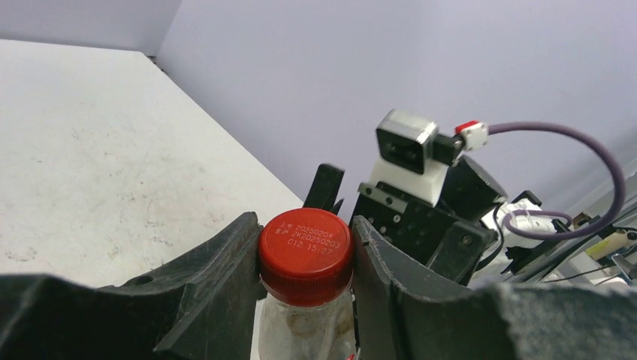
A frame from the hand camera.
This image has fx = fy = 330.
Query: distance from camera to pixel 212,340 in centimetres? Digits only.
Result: 8.0
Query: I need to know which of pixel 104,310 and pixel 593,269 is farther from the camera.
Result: pixel 593,269
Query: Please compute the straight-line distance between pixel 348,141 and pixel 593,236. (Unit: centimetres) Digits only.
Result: 52.5
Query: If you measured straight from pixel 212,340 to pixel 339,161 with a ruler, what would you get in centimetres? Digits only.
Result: 73.3
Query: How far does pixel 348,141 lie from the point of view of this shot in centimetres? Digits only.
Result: 78.0
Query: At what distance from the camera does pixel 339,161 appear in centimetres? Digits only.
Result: 80.2
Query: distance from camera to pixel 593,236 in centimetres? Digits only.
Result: 61.9
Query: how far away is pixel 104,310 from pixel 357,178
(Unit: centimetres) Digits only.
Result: 76.7
